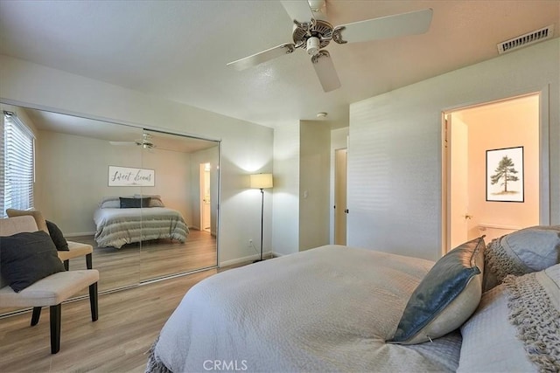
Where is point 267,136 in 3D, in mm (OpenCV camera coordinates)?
(-238, -937, 4570)

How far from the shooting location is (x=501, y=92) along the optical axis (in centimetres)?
219

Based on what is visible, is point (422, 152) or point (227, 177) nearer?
point (422, 152)

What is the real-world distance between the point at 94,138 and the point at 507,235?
12.7 ft

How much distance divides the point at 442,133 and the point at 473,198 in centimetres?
197

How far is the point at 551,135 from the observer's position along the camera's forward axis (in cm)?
194

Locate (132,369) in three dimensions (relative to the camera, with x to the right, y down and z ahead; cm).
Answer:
(-101, 125, 166)

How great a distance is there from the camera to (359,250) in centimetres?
208

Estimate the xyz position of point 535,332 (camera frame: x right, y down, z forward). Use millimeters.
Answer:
(621, 356, 592)

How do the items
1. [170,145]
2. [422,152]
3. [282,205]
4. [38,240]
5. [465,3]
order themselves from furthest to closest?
[282,205]
[170,145]
[422,152]
[38,240]
[465,3]

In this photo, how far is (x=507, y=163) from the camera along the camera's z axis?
3.48 m

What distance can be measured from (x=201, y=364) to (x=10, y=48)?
3.05 m

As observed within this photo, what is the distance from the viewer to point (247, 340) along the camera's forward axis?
0.93 metres

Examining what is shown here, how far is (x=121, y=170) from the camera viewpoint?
3.12m

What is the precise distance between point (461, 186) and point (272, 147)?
2997 millimetres

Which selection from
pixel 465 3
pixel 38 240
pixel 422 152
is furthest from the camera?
pixel 422 152

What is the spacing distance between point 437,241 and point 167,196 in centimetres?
347

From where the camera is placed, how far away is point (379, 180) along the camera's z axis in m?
3.04

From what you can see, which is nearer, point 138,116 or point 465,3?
point 465,3

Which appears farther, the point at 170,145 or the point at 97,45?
the point at 170,145

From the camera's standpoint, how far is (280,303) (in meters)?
1.10

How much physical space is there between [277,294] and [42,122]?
3107 millimetres

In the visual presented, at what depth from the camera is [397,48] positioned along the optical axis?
6.75 feet
